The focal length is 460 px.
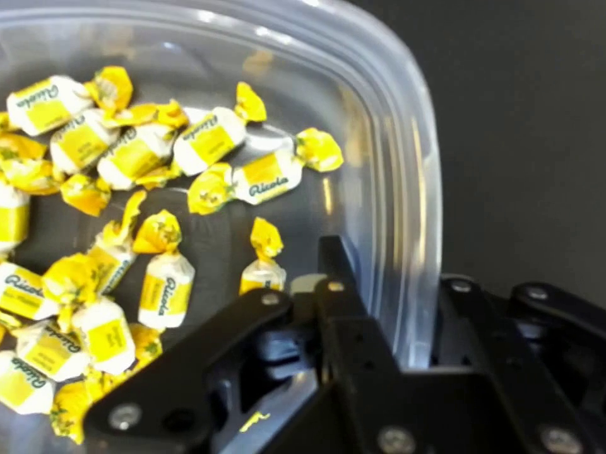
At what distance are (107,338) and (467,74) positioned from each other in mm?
173

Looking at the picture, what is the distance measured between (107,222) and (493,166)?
0.521ft

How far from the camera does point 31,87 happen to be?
16.2 cm

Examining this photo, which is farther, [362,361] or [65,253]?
[65,253]

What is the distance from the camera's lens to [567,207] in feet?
0.68

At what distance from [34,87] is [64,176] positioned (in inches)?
1.28

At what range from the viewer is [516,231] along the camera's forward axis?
8.03 inches

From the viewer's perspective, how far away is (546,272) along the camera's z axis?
20.9 cm

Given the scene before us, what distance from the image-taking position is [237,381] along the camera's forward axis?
0.10m

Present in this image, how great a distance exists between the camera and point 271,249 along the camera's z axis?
0.578 feet

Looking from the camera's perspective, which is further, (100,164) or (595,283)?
(595,283)

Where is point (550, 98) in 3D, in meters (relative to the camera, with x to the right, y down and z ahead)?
(0.104, -0.054, 0.200)

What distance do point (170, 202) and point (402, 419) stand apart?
13.0cm

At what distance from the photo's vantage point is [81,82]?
17.1 centimetres

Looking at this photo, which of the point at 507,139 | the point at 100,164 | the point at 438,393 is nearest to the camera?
the point at 438,393

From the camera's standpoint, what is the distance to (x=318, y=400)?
0.09 meters

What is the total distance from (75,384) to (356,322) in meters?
0.12

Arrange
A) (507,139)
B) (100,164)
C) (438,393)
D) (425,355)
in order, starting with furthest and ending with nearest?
(507,139) → (100,164) → (425,355) → (438,393)

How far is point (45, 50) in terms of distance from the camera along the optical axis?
0.548ft

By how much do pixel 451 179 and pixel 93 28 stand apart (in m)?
0.15

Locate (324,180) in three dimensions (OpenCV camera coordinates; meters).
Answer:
(0.008, -0.018, 0.183)

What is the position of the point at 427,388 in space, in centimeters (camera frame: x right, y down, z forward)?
(2.3, 3.1, 8.9)

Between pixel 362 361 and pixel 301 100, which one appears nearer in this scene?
pixel 362 361
